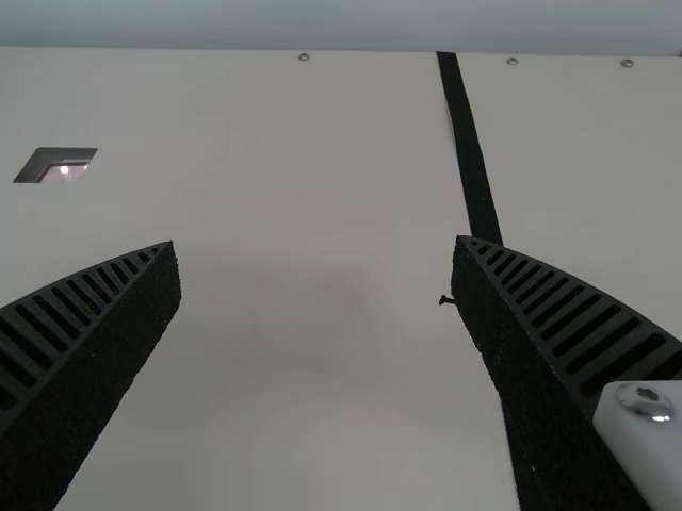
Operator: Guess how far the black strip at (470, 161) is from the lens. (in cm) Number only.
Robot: 40.0
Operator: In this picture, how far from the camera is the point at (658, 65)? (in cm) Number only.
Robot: 50.4
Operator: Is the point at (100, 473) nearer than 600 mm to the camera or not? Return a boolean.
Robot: true
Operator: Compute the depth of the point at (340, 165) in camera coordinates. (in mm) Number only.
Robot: 397
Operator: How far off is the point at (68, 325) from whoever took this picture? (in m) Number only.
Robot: 0.082
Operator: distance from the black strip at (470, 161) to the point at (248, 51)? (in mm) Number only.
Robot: 324
